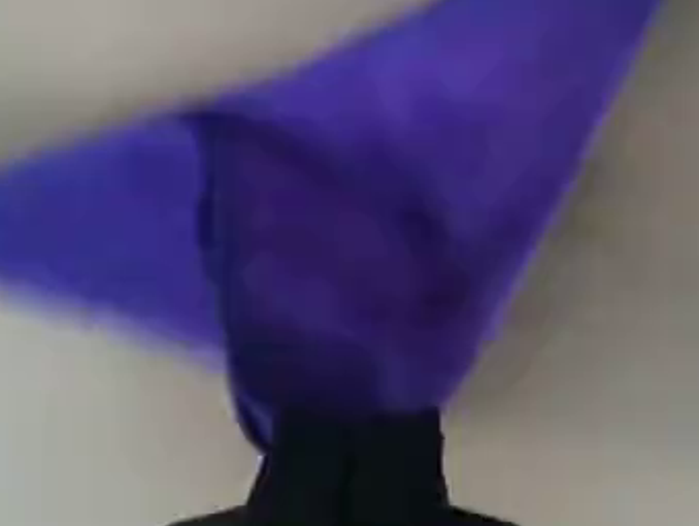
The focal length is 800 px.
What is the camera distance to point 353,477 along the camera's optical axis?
0.123 metres

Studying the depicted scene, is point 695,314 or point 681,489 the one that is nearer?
point 695,314

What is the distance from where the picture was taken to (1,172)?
0.887 ft

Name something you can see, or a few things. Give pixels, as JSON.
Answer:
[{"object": "purple towel", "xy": [363, 182]}]

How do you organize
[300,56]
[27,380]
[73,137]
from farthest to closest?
[27,380] → [73,137] → [300,56]

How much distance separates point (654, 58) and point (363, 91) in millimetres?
81

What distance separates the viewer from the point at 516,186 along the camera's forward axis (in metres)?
0.234

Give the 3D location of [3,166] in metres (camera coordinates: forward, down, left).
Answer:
(0.269, -0.032, 0.114)

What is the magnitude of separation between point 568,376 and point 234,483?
0.501 ft

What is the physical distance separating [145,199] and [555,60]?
140 millimetres

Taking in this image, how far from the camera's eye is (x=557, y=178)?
227 mm

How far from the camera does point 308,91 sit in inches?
9.12

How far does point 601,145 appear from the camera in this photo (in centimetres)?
21.6

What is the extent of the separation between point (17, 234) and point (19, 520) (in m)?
0.180

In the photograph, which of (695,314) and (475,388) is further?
(475,388)

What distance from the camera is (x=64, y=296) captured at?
30.2 cm

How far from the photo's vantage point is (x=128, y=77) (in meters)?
0.237

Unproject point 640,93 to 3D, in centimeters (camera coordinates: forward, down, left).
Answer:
(20.3, -4.5, -7.7)
